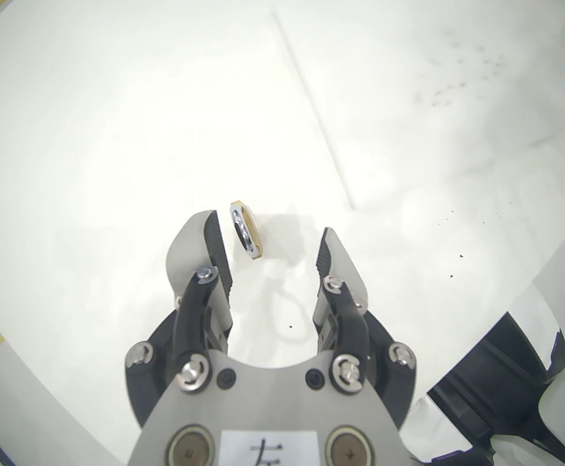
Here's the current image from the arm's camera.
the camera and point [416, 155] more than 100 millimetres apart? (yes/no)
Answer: Yes
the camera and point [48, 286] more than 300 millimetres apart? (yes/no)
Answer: No
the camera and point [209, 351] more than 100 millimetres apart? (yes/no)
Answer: No
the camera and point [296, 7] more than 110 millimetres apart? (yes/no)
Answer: Yes
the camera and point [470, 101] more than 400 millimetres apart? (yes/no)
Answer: No
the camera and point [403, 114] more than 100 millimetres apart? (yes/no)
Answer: Yes
